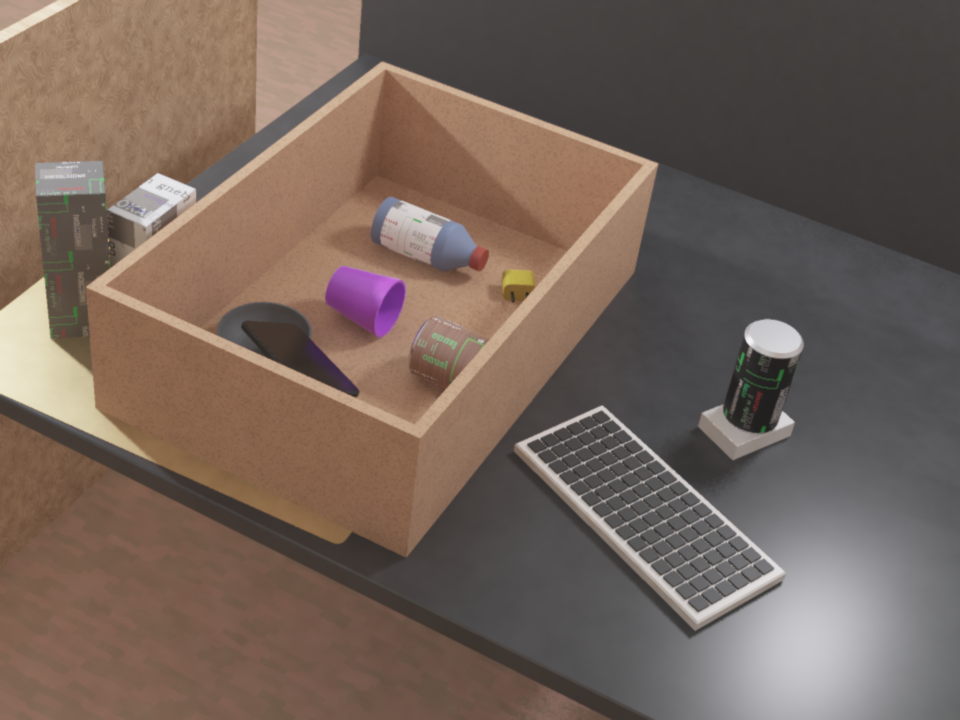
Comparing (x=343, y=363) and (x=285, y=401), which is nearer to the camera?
(x=285, y=401)

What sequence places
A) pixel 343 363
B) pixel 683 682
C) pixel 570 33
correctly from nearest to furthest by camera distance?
pixel 683 682 → pixel 343 363 → pixel 570 33

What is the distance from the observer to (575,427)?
1.69m

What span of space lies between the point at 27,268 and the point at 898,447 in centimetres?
122.1

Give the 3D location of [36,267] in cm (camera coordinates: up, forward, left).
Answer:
(13.3, 213.8, 63.9)

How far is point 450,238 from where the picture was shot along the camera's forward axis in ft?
6.12

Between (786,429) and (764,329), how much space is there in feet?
0.46

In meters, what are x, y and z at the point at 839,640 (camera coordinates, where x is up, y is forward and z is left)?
(-0.286, 1.511, -0.366)

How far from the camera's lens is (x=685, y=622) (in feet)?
4.94

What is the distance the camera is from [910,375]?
1.85 meters

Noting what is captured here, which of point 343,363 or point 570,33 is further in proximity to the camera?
point 570,33

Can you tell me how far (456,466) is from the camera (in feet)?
5.14

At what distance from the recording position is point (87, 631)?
228.9cm

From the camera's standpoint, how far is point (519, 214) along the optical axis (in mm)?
1976

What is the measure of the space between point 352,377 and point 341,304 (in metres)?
0.10

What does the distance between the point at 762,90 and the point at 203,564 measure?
1159mm

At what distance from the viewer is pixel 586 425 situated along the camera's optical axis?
5.551 ft
